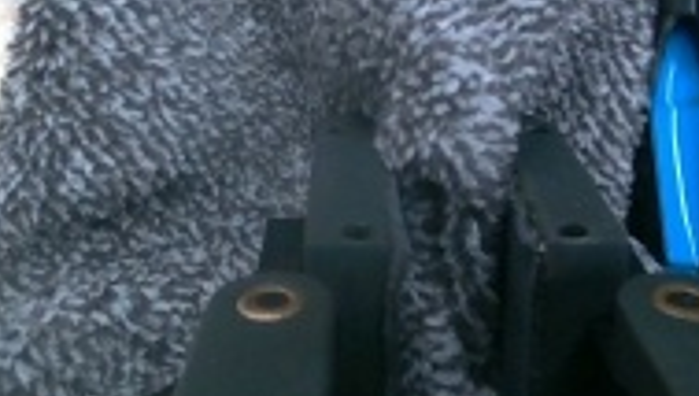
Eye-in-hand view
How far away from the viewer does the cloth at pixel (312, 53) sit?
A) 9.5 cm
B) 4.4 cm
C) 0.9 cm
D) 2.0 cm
A) 9.5 cm
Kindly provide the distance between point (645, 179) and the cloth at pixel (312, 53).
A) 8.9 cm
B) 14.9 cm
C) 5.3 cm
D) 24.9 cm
C) 5.3 cm
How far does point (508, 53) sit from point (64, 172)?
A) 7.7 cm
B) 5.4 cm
B) 5.4 cm
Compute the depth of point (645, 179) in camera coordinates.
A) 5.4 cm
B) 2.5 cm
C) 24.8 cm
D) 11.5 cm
D) 11.5 cm
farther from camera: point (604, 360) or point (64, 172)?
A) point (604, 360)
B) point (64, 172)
B) point (64, 172)
